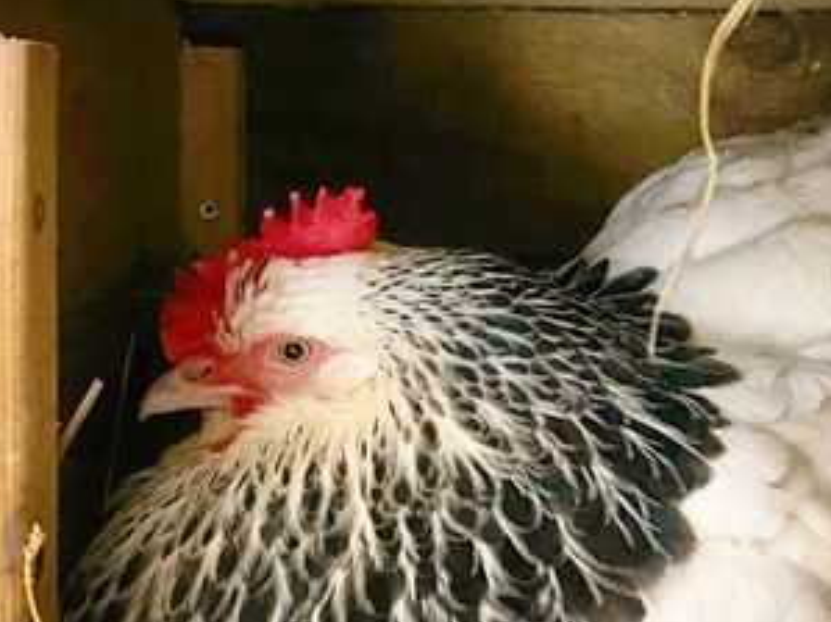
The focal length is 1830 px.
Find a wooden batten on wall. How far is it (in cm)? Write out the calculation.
Position in the image: (212, 148)
Edge pixels: (207, 254), (212, 48)
Size in pixels = √((212 − 207)² + (254 − 48)²) = 206 px
Actual size ≈ 8.4 cm
Distance = focal length × actual size ÷ size in pixels = 1830 × 8.4 ÷ 206 = 74.6 cm
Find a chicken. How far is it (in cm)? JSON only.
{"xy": [660, 484], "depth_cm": 57.8}
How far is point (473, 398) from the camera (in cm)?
58.6
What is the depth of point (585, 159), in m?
0.824
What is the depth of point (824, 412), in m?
0.615
